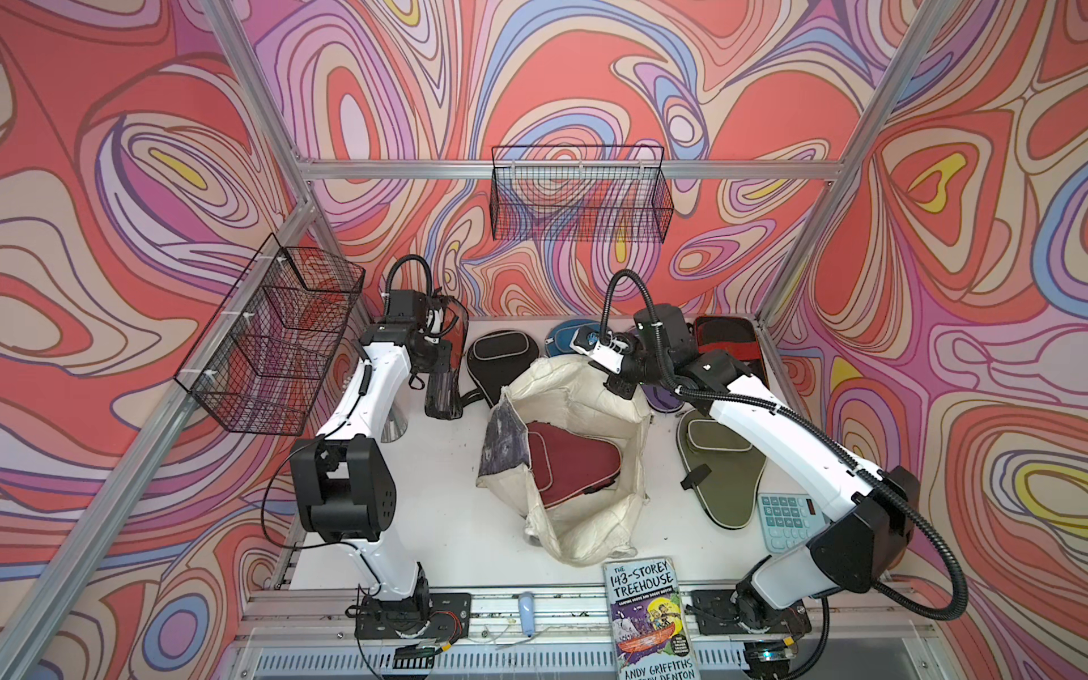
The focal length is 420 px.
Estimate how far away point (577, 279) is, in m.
1.172
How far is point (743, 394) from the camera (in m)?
0.517
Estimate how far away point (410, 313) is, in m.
0.693
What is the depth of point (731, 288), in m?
1.196
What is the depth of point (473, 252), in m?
1.091
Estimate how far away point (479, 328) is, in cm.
126.0
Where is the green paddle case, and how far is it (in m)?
(720, 464), 0.919 m
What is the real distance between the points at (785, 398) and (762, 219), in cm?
45.3
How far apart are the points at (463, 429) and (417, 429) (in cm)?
10.9
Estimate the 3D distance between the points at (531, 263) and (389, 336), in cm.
58.7
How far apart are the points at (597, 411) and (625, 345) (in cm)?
18.1
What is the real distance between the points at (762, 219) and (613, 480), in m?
0.730
